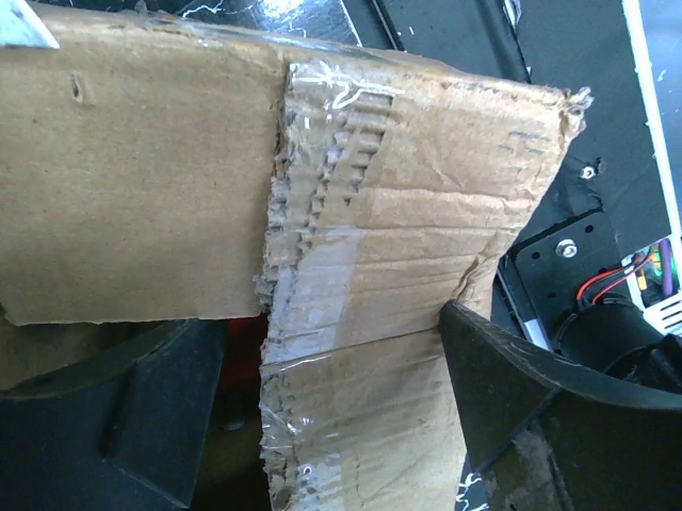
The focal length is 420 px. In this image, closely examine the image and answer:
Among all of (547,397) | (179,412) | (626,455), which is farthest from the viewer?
(179,412)

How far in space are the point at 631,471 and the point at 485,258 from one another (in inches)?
3.05

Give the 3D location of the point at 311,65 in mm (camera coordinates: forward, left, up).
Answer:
(88, 7, 41)

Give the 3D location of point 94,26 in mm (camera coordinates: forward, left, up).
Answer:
(78, 47, 44)

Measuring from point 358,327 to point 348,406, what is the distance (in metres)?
0.030

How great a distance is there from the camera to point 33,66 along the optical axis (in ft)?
0.256

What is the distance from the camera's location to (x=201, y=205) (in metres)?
0.101

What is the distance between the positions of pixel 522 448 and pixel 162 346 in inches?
3.55

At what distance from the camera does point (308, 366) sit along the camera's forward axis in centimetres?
13.0

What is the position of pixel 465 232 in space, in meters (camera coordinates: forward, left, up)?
(0.124, -0.037, 0.008)

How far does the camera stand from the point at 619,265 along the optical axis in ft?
1.010

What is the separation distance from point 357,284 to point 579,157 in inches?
8.95

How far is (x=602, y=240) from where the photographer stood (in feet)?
0.974

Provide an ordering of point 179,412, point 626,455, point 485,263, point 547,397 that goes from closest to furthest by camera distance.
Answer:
point 626,455 → point 547,397 → point 179,412 → point 485,263

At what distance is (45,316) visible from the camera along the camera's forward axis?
10.8 centimetres

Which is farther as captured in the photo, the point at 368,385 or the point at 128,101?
the point at 368,385

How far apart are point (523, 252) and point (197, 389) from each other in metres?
0.250

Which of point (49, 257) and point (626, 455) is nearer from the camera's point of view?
point (626, 455)

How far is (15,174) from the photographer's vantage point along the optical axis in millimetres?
87

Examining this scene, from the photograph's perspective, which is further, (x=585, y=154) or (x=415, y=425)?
(x=585, y=154)

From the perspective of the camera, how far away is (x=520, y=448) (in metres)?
0.097

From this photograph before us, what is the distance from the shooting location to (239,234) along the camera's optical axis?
10.8cm

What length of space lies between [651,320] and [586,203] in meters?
0.137
